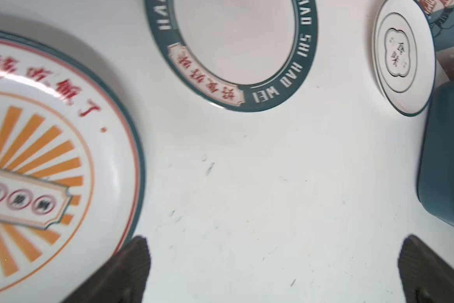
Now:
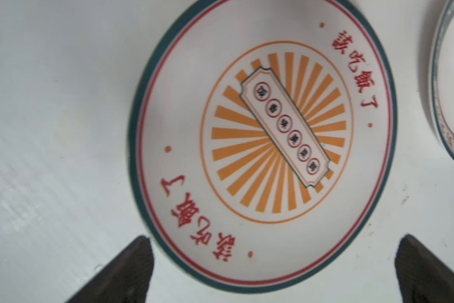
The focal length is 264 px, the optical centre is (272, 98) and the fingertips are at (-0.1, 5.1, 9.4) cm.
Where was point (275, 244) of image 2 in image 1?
out of view
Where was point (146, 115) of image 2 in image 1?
out of view
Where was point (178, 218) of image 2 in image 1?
out of view
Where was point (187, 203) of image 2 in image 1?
out of view
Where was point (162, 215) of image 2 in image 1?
out of view
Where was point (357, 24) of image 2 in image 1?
[7, 42]
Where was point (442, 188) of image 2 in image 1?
[253, 134]
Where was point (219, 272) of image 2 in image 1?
out of view
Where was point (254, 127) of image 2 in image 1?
out of view
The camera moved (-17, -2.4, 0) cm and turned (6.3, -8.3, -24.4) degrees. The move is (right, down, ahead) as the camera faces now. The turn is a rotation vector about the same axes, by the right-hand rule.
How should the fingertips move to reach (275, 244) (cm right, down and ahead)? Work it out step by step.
In image 1: out of view, so can't triangulate
Estimated depth ≈ 17.4 cm
Right of the camera ≈ 0.2 cm
Down from the camera ≈ 9.0 cm
Offset = (right, down, depth) − fingertips = (0.2, 9.0, 17.4) − (-0.1, 5.1, 9.4) = (0.3, 3.9, 8.0) cm
Between the fingers? no
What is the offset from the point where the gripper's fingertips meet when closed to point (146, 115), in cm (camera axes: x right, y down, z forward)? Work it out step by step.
In image 1: out of view, so can't triangulate
Estimated depth ≈ 12.7 cm
Right of the camera = (x − centre x) × depth ÷ focal length = (146 − 272) × 12.7 ÷ 264 = -6.1 cm
Down from the camera = (y − centre y) × depth ÷ focal length = (115 − 98) × 12.7 ÷ 264 = 0.8 cm
Offset = (right, down, depth) − fingertips = (-6.1, 0.8, 12.7) − (-0.1, 5.1, 9.4) = (-6.0, -4.3, 3.3) cm
Between the fingers? no
